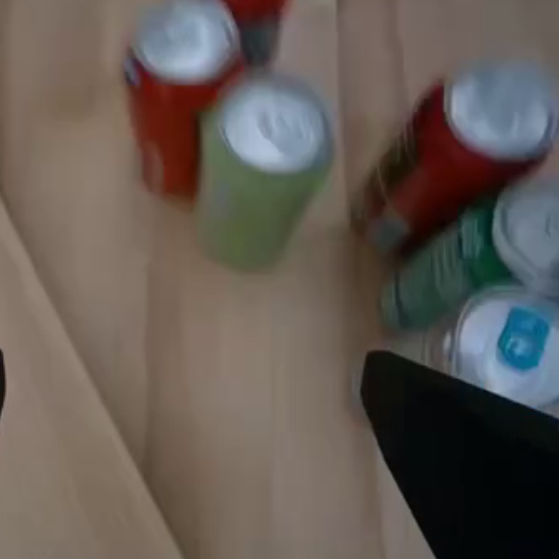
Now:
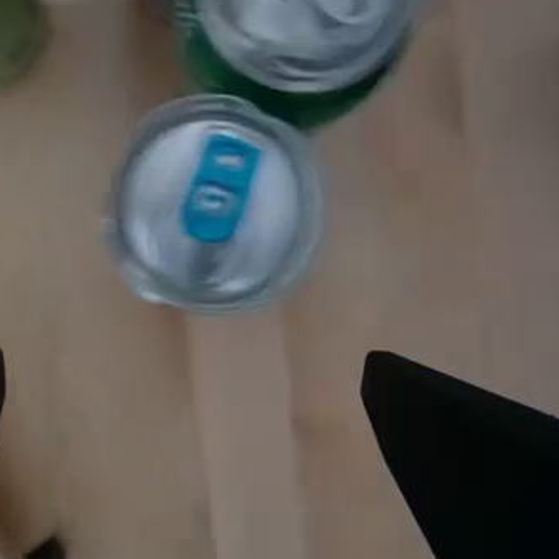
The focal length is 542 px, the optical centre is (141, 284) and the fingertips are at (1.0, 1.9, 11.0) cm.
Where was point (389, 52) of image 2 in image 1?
out of view
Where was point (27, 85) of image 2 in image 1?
[266, 276]
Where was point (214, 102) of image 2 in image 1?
[511, 291]
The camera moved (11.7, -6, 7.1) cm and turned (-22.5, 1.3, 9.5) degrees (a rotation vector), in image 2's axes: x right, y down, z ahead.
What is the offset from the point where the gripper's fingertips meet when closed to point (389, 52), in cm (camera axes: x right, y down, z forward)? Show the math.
Match in image 1: out of view, so can't triangulate
Estimated depth ≈ 13.2 cm
Right of the camera = (x - centre x) · depth / focal length = (389 - 141) · 13.2 / 542 = 6.0 cm
Down from the camera = (y - centre y) · depth / focal length = (52 - 284) · 13.2 / 542 = -5.7 cm
Offset = (right, down, depth) - fingertips = (6.0, -5.7, 13.2) - (1.0, 1.9, 11.0) = (5.0, -7.6, 2.2) cm
Would closing now pinch that exact spot? no
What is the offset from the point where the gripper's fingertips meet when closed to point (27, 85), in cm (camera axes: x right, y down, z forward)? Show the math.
Match in image 1: (266, 276)
Lens distortion: small
With the camera's turn undone = (266, 276) rotated by (22.5, -1.3, -9.5) degrees = (242, 29)
Disparity in x = 242 - 27 = 215 px
Pixels from centre = 242 - 141 = 101 px
Depth = (focal length · move right - pixels from centre · move ahead) / disparity = (542 · 11.7 - 101 · 7.1) / 215 = (6341.4 - 717.1) / 215 = 5624.3 / 215 = 26.2 cm
Right of the camera = (x - centre x) · depth / focal length = (27 - 141) · 26.2 / 542 = -5.5 cm
Down from the camera = (y - centre y) · depth / focal length = (85 - 284) · 26.2 / 542 = -9.6 cm
Offset = (right, down, depth) - fingertips = (-5.5, -9.6, 26.2) - (1.0, 1.9, 11.0) = (-6.5, -11.5, 15.2) cm
Would closing now pinch that exact spot? no
